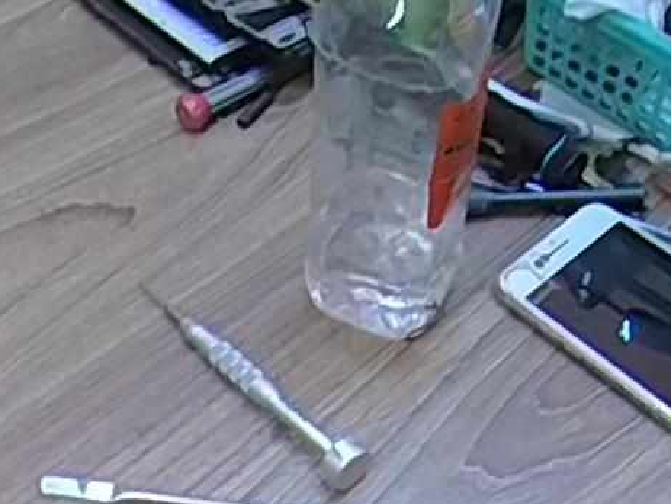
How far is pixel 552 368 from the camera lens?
442 millimetres

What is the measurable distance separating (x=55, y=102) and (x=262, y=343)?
0.19 m

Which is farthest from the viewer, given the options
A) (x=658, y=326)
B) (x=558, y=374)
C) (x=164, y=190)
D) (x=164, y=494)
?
(x=658, y=326)

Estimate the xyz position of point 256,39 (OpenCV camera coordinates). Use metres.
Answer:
(-0.041, -0.110, 0.550)

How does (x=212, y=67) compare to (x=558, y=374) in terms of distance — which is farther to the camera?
(x=212, y=67)

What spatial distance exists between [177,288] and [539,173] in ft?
0.60

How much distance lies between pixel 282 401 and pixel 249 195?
12.7 cm

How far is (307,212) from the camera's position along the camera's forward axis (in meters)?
0.49

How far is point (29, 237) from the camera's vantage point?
1.576 ft

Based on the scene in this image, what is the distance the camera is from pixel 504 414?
42.8cm

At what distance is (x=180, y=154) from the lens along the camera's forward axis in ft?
1.71

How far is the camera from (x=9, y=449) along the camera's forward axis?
1.336ft

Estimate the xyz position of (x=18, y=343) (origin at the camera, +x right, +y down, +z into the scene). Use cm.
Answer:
(-13.2, 3.8, 44.0)

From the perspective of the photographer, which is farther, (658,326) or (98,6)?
(658,326)

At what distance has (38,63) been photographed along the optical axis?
0.56 meters

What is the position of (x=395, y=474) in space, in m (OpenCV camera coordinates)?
(0.023, 0.084, 0.404)

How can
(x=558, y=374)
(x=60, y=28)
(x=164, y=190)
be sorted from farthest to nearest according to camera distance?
(x=60, y=28), (x=164, y=190), (x=558, y=374)

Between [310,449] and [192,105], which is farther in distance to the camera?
[192,105]

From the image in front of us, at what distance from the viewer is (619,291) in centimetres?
92.5

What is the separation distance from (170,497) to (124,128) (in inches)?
8.33

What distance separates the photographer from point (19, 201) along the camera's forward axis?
0.49 m

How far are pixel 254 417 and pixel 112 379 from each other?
6.1 centimetres
